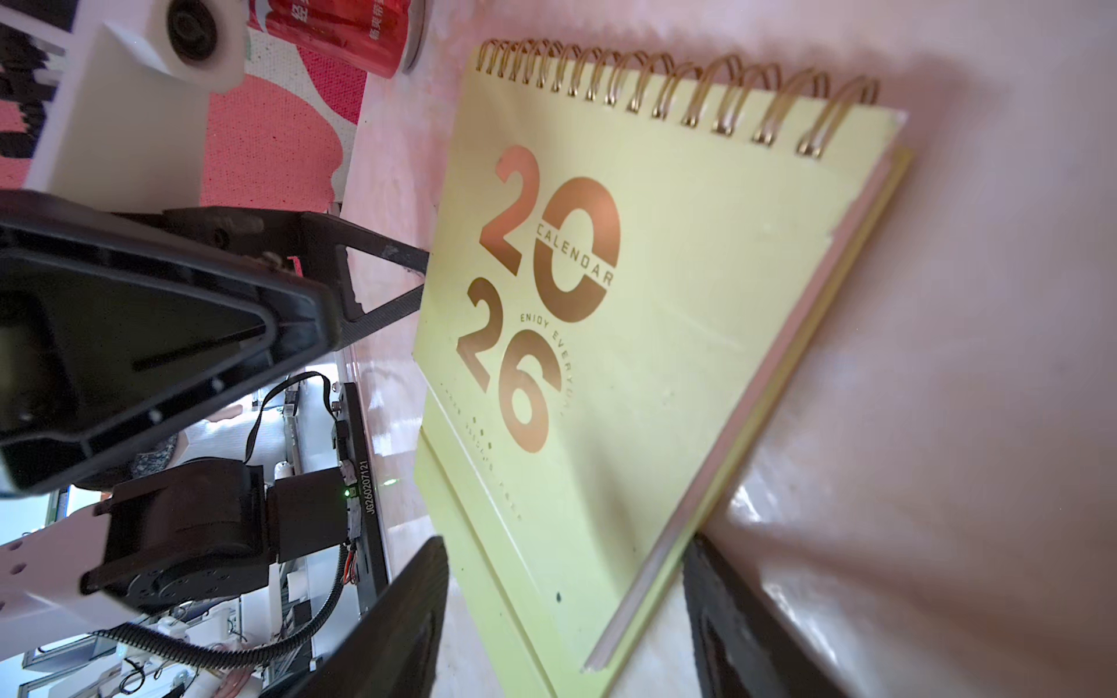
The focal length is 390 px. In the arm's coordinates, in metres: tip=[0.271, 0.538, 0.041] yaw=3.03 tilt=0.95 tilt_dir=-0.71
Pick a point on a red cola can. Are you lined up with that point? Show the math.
Red cola can: pixel (370, 32)
Going straight down, the gripper lands at: (603, 541)
Error right in the image ≈ -0.157 m
Error up in the image ≈ 0.207 m
Image right, in the arm's axes = (cos(yaw), sin(yaw)) = (cos(3.03), sin(3.03)) = (-0.994, 0.111)
Image up, in the arm's axes = (-sin(yaw), cos(yaw)) = (-0.111, -0.994)
Move = error right × image right + error up × image up = -0.157 × (-0.994, 0.111) + 0.207 × (-0.111, -0.994) = (0.133, -0.223) m
Goal = tip + move = (0.271, 0.538) + (0.133, -0.223) = (0.404, 0.315) m
Distance to move = √(0.133² + (-0.223)²) = 0.260 m
Lined up (within 0.02 m)? 0.260 ≥ 0.02, so no
